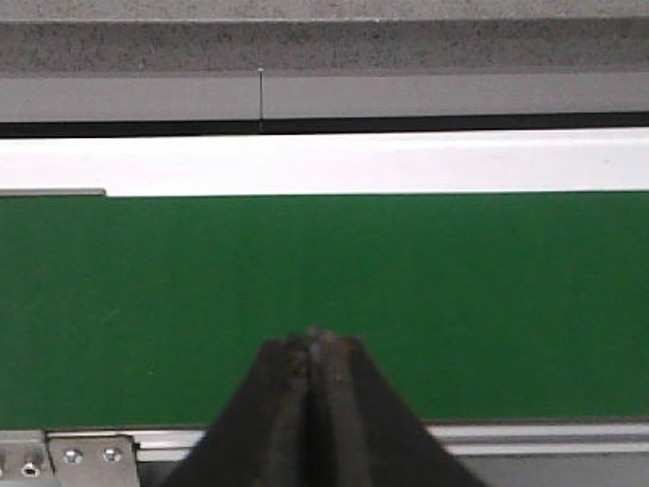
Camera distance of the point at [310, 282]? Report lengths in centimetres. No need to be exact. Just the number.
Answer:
39
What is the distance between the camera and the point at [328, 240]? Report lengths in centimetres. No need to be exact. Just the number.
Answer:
41
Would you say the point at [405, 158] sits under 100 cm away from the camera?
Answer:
yes
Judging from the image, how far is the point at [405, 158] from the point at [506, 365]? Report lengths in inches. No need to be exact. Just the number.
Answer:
10
